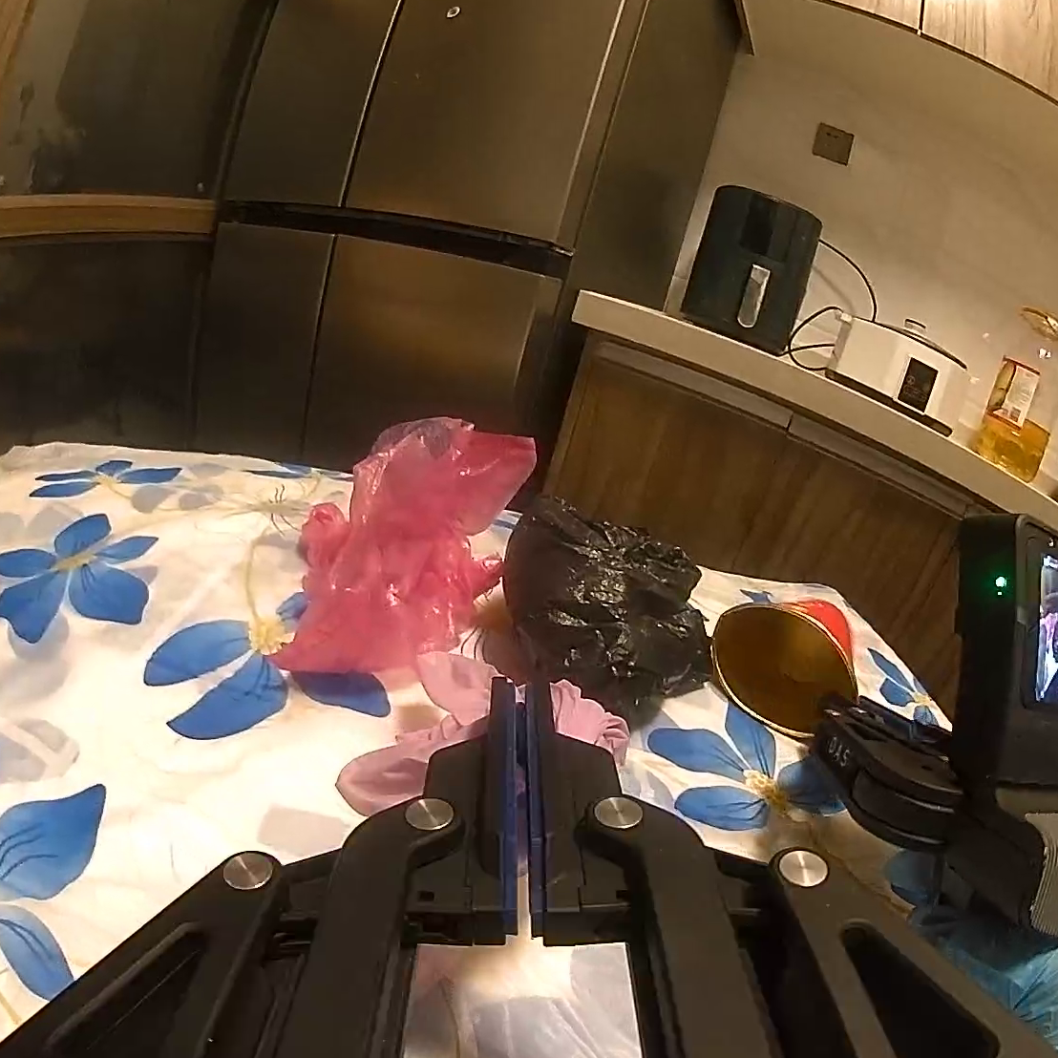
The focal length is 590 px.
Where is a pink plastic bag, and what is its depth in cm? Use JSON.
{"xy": [393, 582], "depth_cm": 21.3}
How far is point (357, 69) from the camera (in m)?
0.661
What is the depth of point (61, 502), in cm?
26.9
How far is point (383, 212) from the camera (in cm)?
73.4
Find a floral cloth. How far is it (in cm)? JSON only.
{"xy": [28, 704], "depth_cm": 14.5}
